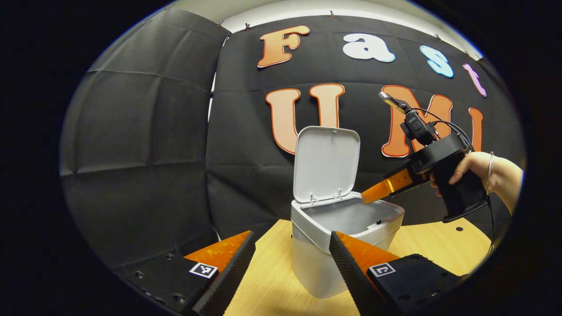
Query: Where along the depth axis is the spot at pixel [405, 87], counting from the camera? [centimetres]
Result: 39.6 centimetres.
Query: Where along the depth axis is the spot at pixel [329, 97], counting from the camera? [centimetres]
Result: 53.1 centimetres.
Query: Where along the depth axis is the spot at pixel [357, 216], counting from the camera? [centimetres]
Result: 41.8 centimetres.
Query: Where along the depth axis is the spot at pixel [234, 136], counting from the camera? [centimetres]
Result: 72.4 centimetres.
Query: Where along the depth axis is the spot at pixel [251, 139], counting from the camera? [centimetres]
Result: 71.9 centimetres.
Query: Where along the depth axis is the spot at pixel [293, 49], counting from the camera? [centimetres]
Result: 59.0 centimetres.
